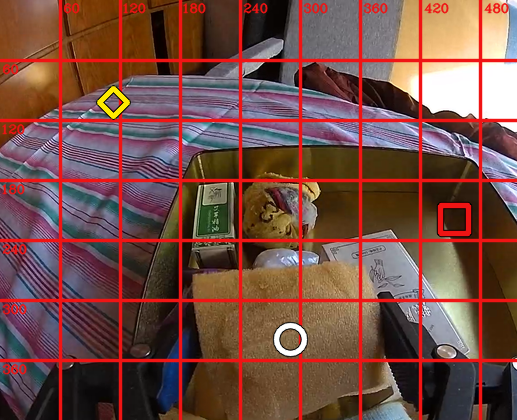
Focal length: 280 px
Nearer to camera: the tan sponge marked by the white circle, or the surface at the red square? tan sponge marked by the white circle
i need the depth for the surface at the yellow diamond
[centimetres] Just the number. 50
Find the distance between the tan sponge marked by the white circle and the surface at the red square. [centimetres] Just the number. 24
